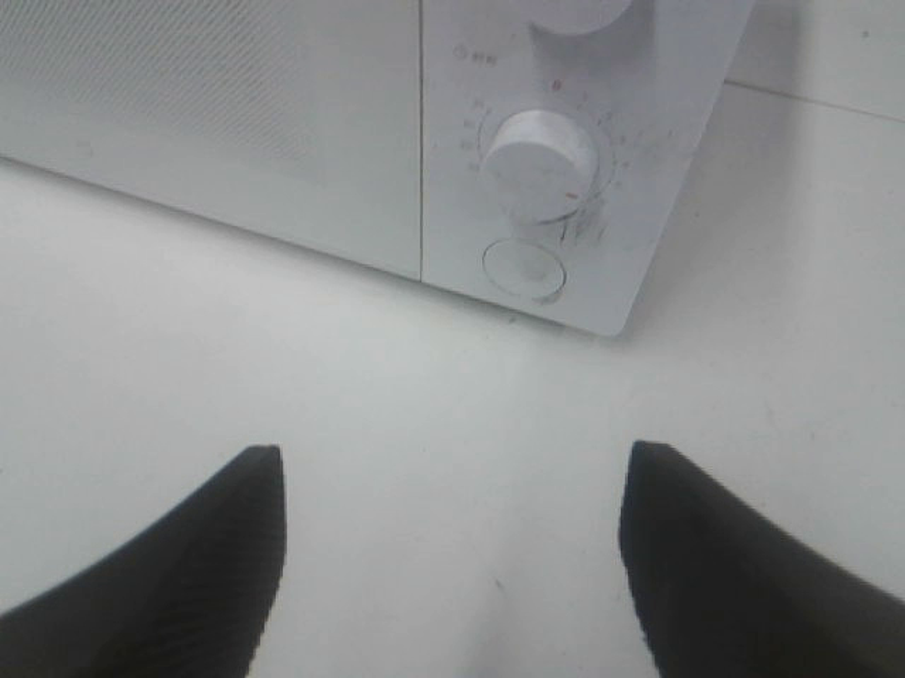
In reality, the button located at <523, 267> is 1.4 in wide.
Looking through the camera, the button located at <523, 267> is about 11.7 in away.
